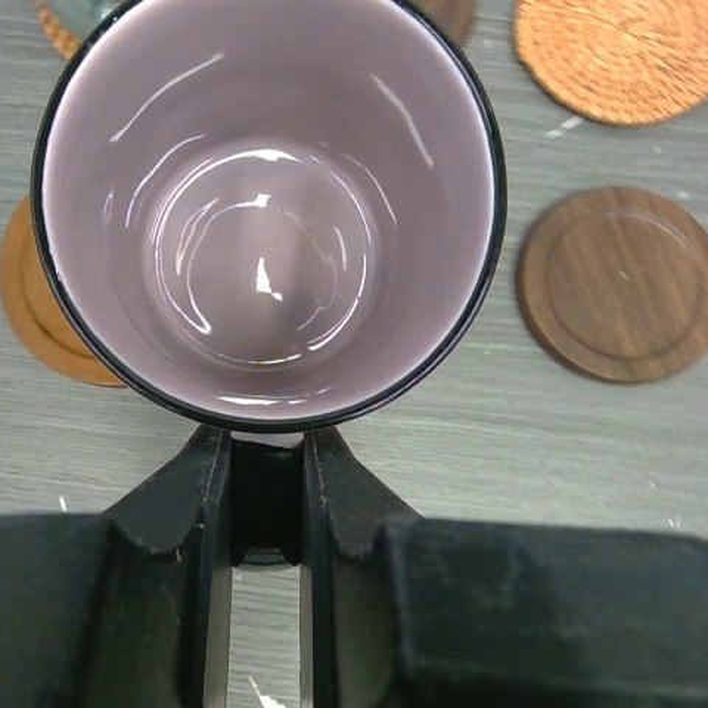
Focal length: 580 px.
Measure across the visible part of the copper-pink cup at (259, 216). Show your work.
Physical size ≈ 8.6 cm
Opposite edges: (33, 216), (503, 216)
Size in the image = 503 - 33 = 470 px
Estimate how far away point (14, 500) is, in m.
0.251
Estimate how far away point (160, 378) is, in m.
0.108
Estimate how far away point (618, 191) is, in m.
0.259
